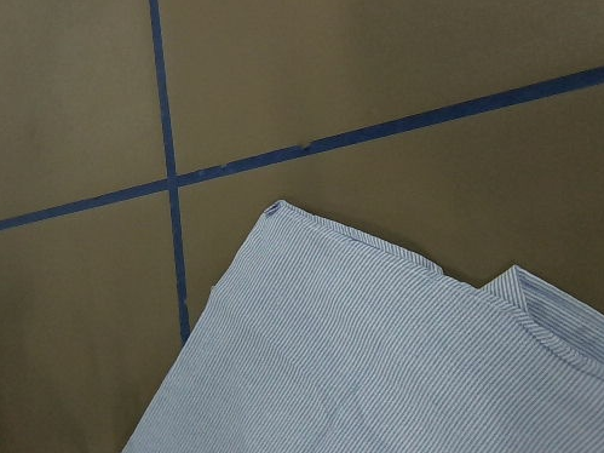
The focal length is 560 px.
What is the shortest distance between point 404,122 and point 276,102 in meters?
0.108

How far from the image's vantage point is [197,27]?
0.480 meters

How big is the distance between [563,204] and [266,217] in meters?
0.205

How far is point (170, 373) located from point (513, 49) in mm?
354

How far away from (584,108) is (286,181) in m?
0.211

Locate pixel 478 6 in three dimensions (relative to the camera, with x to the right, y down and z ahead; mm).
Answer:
(117, -146, 365)

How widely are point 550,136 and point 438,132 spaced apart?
0.231ft

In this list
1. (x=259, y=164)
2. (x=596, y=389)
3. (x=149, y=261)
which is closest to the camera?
(x=596, y=389)

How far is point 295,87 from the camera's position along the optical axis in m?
0.430

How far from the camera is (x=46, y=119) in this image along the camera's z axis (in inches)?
22.41

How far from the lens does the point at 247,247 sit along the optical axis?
428mm

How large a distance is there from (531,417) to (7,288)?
1.657ft

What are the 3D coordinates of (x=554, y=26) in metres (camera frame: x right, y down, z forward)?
(0.159, -0.126, 0.342)

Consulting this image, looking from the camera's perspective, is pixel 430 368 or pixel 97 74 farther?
pixel 97 74

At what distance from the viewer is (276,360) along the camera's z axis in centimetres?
41.2

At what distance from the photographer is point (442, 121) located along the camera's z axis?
374 millimetres

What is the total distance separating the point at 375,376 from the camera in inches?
14.91

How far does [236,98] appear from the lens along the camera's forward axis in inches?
17.99

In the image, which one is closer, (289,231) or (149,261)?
(289,231)

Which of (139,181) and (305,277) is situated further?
(139,181)

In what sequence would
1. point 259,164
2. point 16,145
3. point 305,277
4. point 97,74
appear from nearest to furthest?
point 305,277 → point 259,164 → point 97,74 → point 16,145

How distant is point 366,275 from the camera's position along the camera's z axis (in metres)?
0.377

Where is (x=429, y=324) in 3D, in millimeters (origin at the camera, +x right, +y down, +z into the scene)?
(83, 64, 363)
